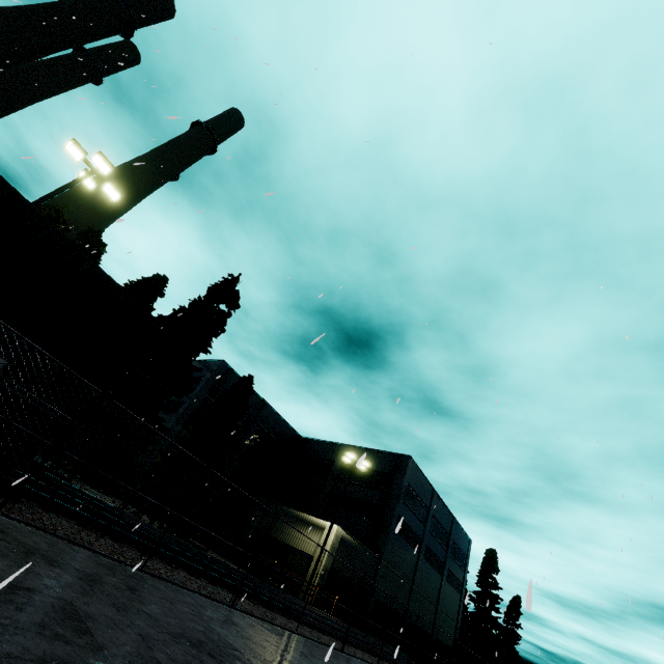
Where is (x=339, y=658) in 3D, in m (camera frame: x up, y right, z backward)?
(-8.23, 0.20, -8.38)

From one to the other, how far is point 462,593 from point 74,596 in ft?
182

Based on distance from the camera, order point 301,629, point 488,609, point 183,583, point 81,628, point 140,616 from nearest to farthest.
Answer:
point 81,628, point 140,616, point 183,583, point 301,629, point 488,609

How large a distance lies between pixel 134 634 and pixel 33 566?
1305 millimetres

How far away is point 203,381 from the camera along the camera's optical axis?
35.1m

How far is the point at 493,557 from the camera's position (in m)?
60.2

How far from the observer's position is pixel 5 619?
2.25 meters

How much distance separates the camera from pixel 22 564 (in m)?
3.30

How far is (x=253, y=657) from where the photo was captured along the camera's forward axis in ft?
14.7

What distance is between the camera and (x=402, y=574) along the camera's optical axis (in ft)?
107

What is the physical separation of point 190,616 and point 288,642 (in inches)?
129

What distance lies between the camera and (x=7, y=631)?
2137 mm

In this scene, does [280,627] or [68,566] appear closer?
[68,566]

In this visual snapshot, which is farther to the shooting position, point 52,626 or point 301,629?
point 301,629

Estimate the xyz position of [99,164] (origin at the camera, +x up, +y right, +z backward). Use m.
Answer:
(6.71, -9.33, -13.30)

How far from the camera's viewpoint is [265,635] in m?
6.22

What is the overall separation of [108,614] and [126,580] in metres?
1.87

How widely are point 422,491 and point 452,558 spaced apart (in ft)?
44.8

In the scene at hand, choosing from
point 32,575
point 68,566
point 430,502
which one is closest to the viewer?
point 32,575

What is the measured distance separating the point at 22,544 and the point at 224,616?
12.2 feet

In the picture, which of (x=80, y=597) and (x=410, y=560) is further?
(x=410, y=560)

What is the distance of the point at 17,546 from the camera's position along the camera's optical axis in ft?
12.2

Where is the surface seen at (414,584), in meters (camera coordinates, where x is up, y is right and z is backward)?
(-25.78, 8.42, -33.88)
